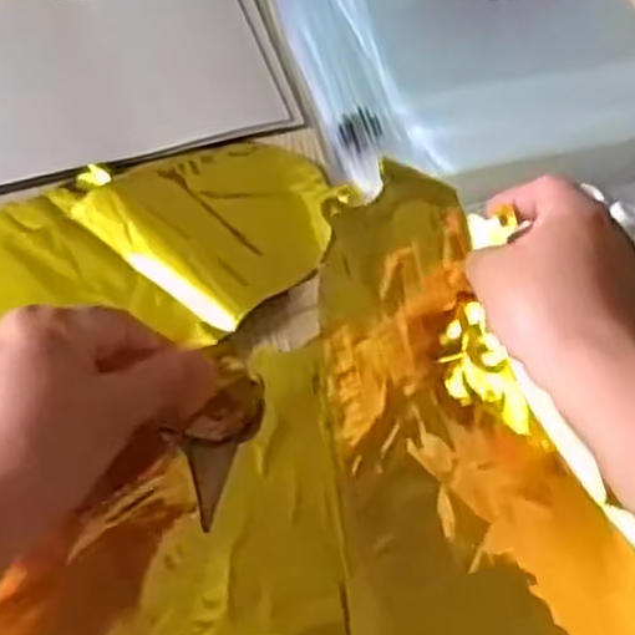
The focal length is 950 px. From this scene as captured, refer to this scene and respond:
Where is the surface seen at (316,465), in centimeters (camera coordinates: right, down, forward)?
(0.0, 6.4, 42.2)

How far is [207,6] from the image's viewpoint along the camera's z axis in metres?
0.61

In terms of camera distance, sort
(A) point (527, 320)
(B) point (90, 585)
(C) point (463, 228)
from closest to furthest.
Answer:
(A) point (527, 320)
(B) point (90, 585)
(C) point (463, 228)

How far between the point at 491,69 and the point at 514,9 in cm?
5.7

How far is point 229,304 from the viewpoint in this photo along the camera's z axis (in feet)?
1.54

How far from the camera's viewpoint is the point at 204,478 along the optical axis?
0.42m

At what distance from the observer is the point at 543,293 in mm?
373

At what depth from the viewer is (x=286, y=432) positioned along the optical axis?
1.424ft

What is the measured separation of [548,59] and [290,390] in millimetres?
269

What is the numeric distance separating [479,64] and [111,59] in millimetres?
231

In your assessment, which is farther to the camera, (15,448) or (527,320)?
(527,320)

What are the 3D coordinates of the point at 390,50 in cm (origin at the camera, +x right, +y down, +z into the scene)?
(4.4, -16.0, 55.7)

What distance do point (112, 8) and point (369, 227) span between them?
27.6cm

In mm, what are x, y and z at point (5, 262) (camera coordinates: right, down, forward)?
(-159, -29, 487)

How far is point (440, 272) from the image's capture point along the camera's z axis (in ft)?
1.53

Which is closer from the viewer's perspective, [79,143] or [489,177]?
[489,177]

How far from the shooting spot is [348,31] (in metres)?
0.57

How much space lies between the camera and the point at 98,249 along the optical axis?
488mm

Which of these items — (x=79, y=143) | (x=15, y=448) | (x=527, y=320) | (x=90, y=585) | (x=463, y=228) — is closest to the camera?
(x=15, y=448)

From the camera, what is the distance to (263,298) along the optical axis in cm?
47.3

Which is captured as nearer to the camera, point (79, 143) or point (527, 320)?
point (527, 320)

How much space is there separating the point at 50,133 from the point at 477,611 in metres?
0.36

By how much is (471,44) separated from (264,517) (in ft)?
1.04
